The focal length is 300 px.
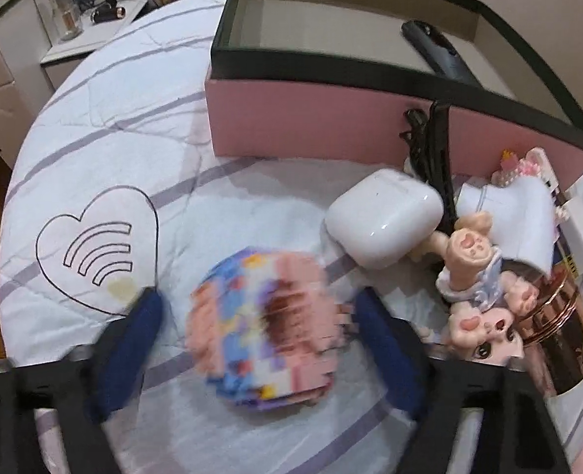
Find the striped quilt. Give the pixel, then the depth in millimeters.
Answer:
[106, 119], 143 millimeters

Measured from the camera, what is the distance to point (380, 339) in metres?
0.093

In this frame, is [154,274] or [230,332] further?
[154,274]

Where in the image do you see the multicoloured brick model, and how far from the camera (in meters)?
(263,325), 0.091 meters

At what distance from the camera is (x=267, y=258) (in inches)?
3.96

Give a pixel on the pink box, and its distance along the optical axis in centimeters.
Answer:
[302, 123], 12.7 centimeters

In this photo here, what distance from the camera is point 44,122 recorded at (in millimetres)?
141

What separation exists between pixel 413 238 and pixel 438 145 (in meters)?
0.039

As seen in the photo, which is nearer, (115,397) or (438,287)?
(115,397)

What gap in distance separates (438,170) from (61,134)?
202mm

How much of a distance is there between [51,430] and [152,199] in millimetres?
118

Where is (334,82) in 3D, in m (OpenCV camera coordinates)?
(0.019, -0.061, 0.109)

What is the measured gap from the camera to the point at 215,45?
0.313ft

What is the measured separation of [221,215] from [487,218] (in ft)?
0.358

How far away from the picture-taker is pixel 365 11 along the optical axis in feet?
0.804

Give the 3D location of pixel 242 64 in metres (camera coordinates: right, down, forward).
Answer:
(-0.017, -0.065, 0.100)

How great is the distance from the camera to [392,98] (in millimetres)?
114

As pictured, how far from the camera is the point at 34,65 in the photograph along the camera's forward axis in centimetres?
56.6

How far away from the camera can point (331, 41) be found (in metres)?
0.201

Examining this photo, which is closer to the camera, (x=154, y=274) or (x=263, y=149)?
(x=154, y=274)
